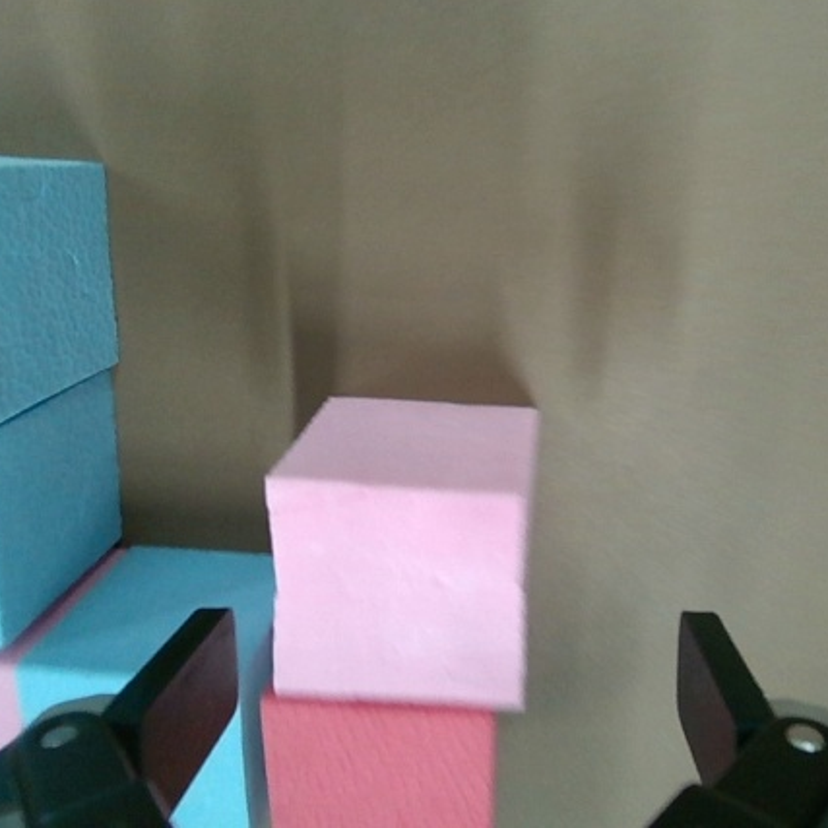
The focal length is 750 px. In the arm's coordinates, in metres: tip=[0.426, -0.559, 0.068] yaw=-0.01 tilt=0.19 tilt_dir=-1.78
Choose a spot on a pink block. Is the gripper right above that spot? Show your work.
Pink block: pixel (396, 499)
Spot straight below the gripper: (461, 626)
Error right in the picture ≈ -0.013 m
Error up in the picture ≈ 0.032 m
Picture right, in the arm's axes = (cos(yaw), sin(yaw)) = (cos(-0.01), sin(-0.01)) = (1.000, -0.010)
Picture up, in the arm's axes = (-sin(yaw), cos(yaw)) = (0.010, 1.000)
Move = error right · picture right + error up · picture up = -0.013 · (1.000, -0.010) + 0.032 · (0.010, 1.000) = (-0.013, 0.032) m
Target = tip + move = (0.426, -0.559) + (-0.013, 0.032) = (0.413, -0.527) m
Distance to move = √((-0.013)² + 0.032²) = 0.035 m
Lined up (within 0.02 m)? 0.035 ≥ 0.02, so no
